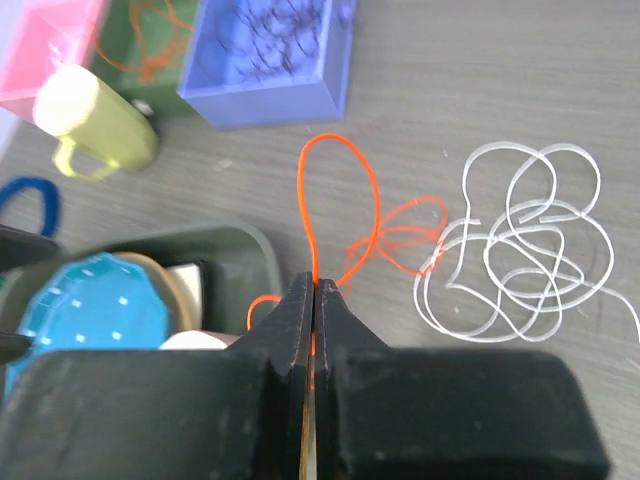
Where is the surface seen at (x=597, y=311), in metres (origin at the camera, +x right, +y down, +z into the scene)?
(0.218, 0.057, 0.306)

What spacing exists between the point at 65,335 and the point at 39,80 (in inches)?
17.27

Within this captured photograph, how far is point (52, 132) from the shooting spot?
1.366 ft

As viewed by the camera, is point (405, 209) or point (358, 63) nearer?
point (405, 209)

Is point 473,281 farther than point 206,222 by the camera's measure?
No

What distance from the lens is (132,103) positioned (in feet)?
1.61

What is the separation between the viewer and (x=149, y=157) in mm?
502

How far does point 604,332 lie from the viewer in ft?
0.99

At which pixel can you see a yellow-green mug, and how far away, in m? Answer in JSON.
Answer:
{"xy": [95, 125], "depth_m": 0.421}

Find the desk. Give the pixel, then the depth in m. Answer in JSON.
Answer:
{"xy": [500, 70], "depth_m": 0.390}

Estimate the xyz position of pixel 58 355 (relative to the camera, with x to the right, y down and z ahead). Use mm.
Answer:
(-23, 10, 34)

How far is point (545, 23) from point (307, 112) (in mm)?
255

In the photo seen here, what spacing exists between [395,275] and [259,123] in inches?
9.53

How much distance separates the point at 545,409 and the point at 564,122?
0.40m

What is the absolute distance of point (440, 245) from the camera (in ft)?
1.18

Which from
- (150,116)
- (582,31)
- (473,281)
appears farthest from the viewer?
(150,116)

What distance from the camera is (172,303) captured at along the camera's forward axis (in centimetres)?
35.6

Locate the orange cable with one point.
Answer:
(376, 212)

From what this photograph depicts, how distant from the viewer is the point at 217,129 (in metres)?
0.49

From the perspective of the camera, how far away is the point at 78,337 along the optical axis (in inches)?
15.18
